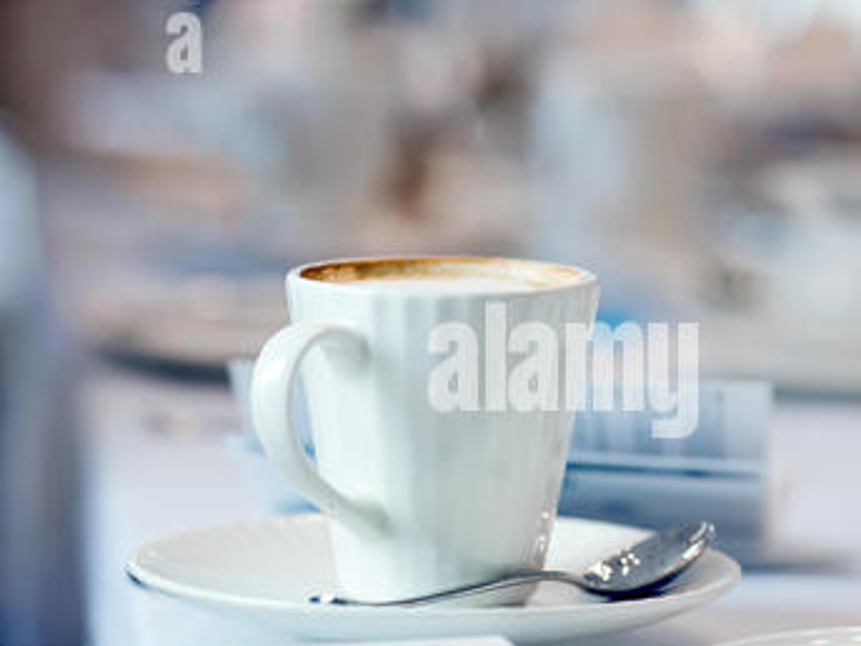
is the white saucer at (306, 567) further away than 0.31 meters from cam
yep
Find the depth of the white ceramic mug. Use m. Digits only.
0.680
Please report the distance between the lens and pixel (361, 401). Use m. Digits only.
0.681
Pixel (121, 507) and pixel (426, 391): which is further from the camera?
pixel (121, 507)
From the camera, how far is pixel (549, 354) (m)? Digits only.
0.682
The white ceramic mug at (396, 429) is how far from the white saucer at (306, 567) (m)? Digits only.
0.073
